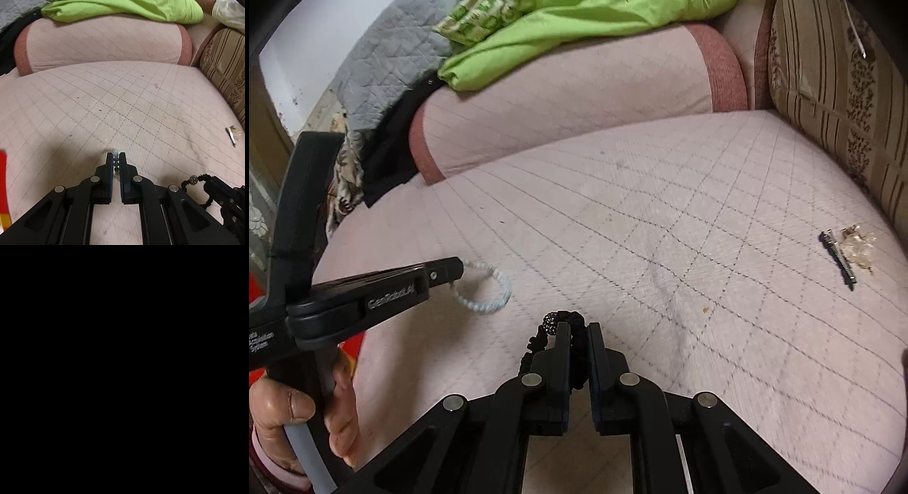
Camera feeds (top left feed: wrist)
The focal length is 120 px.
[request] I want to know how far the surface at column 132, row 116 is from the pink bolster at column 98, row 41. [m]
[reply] 0.296 m
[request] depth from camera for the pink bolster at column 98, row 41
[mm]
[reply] 321 mm
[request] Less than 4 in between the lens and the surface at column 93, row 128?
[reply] no
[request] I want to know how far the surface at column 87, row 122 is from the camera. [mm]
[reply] 209 mm
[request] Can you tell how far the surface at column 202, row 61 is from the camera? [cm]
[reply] 42.4 cm
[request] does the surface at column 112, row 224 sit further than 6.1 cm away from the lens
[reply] yes
